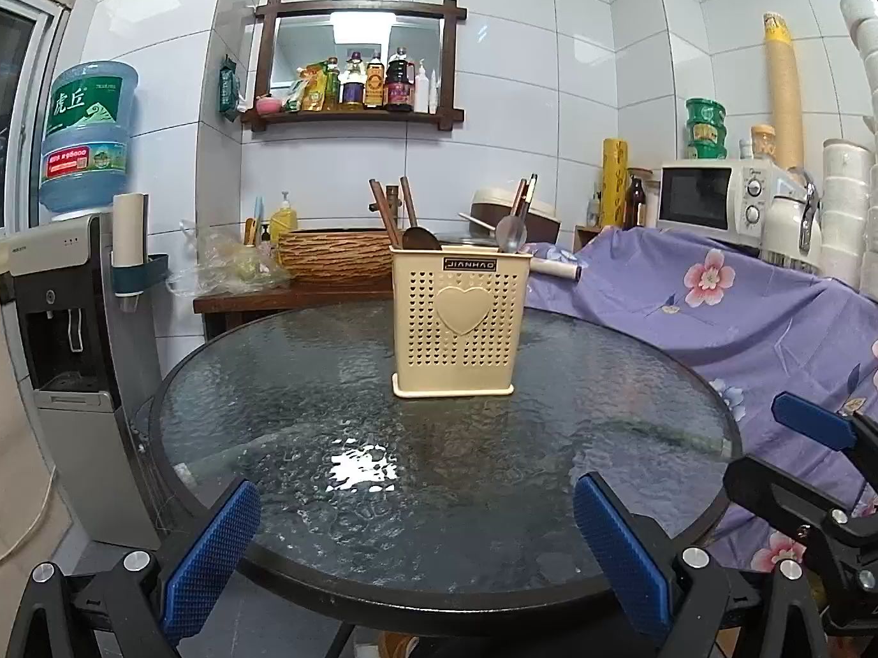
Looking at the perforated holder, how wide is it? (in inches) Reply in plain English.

The perforated holder is approximately 5.2 inches in width.

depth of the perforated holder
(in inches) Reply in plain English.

Measured from the camera, the perforated holder is 15.4 inches away.

